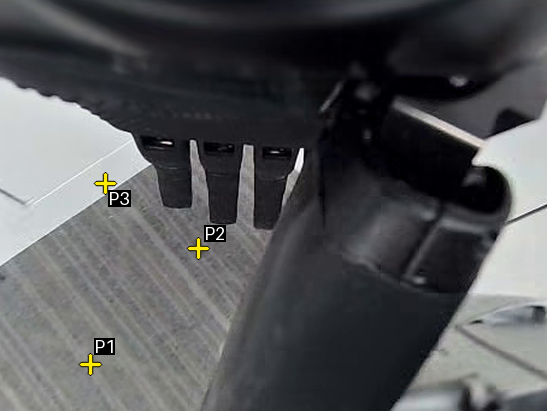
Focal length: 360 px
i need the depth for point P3 Approximately 0.631 m
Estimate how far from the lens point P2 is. Approximately 0.643 m
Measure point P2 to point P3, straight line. Approximately 0.190 m
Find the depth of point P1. Approximately 0.584 m
